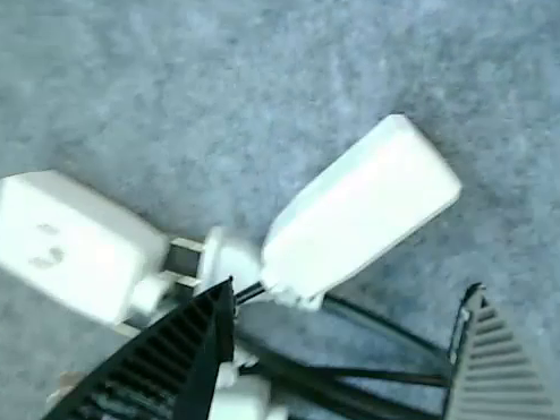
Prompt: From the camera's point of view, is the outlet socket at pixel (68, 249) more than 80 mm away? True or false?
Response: True

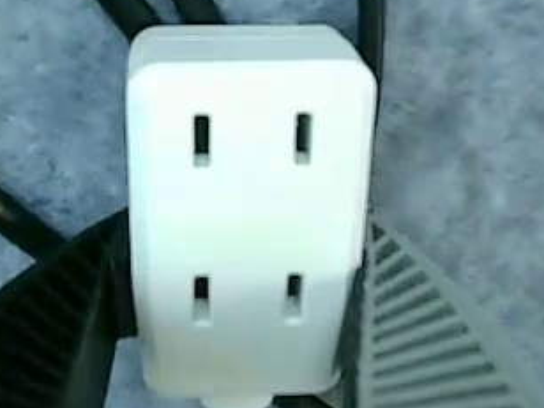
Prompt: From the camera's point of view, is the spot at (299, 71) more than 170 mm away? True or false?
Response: False

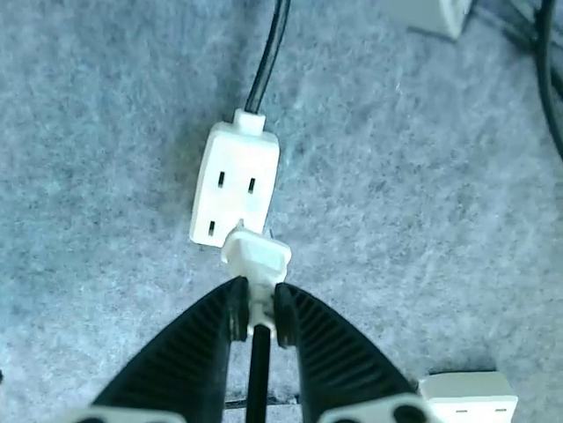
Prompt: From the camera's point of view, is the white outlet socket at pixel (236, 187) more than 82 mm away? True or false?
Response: True

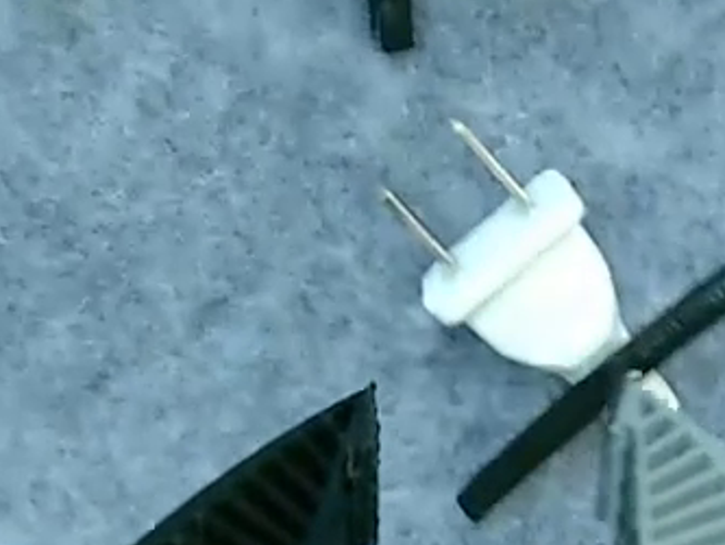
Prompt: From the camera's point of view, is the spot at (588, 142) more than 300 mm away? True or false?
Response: False

